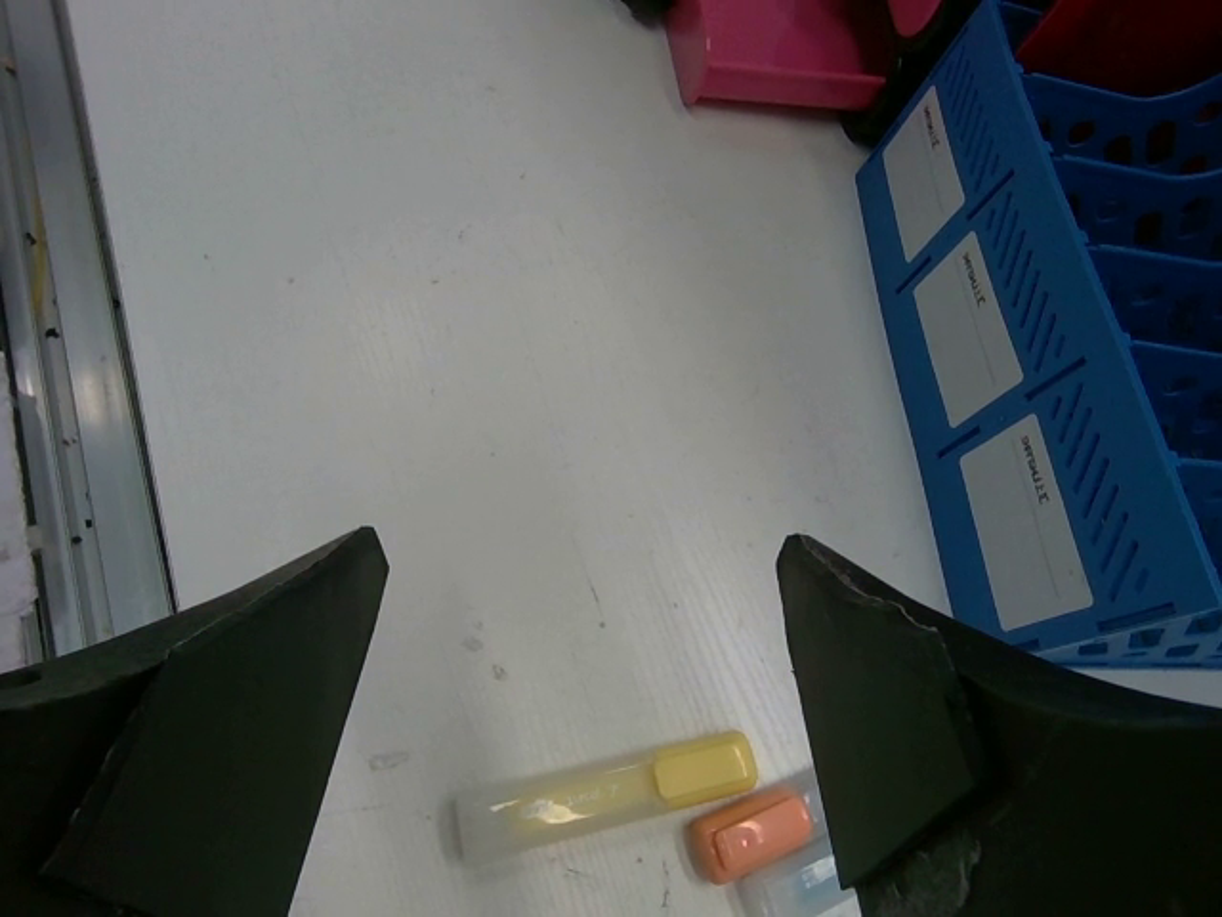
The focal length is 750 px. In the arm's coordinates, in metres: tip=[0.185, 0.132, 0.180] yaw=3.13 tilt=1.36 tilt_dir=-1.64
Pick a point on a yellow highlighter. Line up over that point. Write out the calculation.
Yellow highlighter: at (569, 803)
Where the gripper would land: (475, 695)
Error right in the picture ≈ 0.038 m
Error up in the picture ≈ -0.038 m
Picture right, in the arm's axes = (cos(yaw), sin(yaw)) = (cos(3.13), sin(3.13)) = (-1.000, 0.012)
Picture up, in the arm's axes = (-sin(yaw), cos(yaw)) = (-0.012, -1.000)
Move = error right · picture right + error up · picture up = 0.038 · (-1.000, 0.012) + (-0.038) · (-0.012, -1.000) = (-0.038, 0.038) m
Target = tip + move = (0.185, 0.132) + (-0.038, 0.038) = (0.147, 0.170) m
Length of the move = √((-0.038)² + 0.038²) = 0.054 m
Already lined up (within 0.02 m)? 0.054 ≥ 0.02, so no
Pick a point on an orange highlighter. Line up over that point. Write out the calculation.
Orange highlighter: at (774, 822)
Where the gripper would land: (475, 695)
Error right in the picture ≈ 0.117 m
Error up in the picture ≈ -0.044 m
Picture right, in the arm's axes = (cos(yaw), sin(yaw)) = (cos(3.13), sin(3.13)) = (-1.000, 0.012)
Picture up, in the arm's axes = (-sin(yaw), cos(yaw)) = (-0.012, -1.000)
Move = error right · picture right + error up · picture up = 0.117 · (-1.000, 0.012) + (-0.044) · (-0.012, -1.000) = (-0.116, 0.045) m
Target = tip + move = (0.185, 0.132) + (-0.116, 0.045) = (0.069, 0.177) m
Length of the move = √((-0.116)² + 0.045²) = 0.124 m
Already lined up (within 0.02 m)? 0.124 ≥ 0.02, so no
